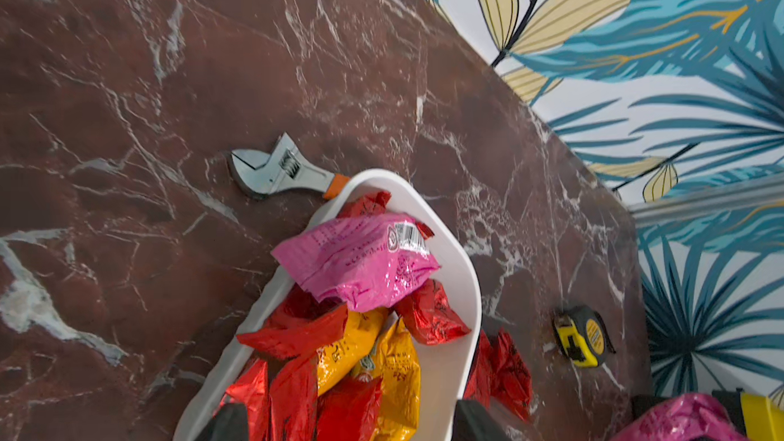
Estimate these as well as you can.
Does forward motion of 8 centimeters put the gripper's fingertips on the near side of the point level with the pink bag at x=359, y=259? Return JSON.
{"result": true}
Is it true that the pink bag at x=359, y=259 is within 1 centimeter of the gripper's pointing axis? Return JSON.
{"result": false}
